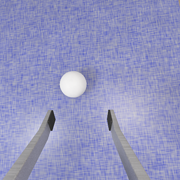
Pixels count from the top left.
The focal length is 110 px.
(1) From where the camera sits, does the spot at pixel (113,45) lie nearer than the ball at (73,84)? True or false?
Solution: false
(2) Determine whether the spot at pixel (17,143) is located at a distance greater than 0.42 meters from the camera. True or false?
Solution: false
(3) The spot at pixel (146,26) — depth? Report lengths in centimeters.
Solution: 33.9
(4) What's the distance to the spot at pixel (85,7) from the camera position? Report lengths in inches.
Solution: 14.2
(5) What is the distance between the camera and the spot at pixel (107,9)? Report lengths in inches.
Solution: 14.0
